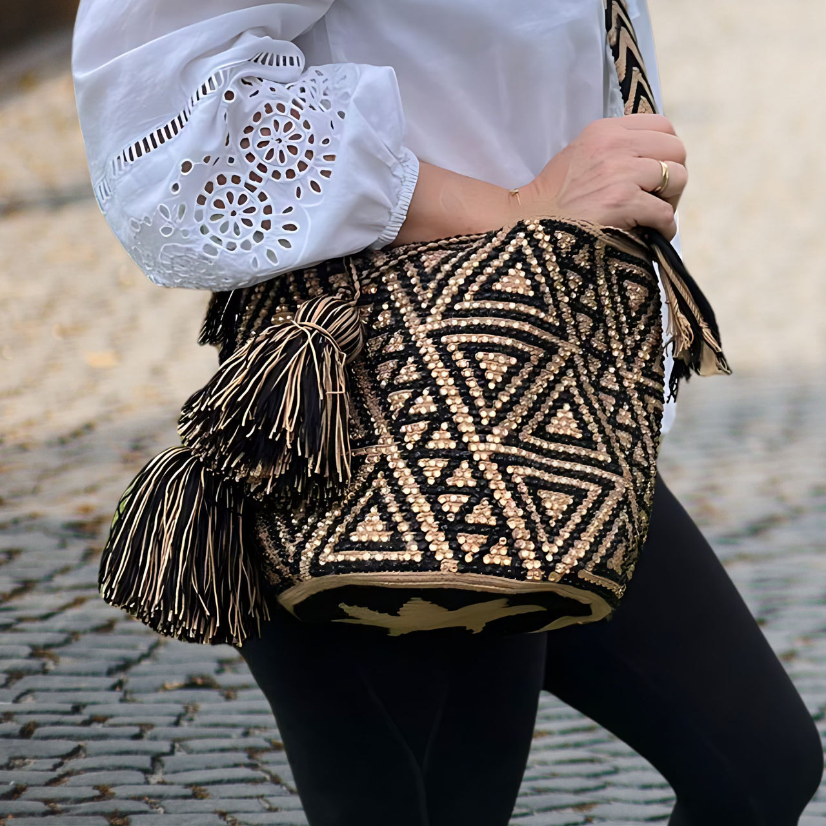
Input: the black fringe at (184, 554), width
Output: 0.107 meters.
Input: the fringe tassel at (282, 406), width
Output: 0.095 meters.
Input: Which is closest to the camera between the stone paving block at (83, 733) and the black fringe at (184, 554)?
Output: The black fringe.
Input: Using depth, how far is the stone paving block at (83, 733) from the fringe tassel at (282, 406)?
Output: 1.270 meters.
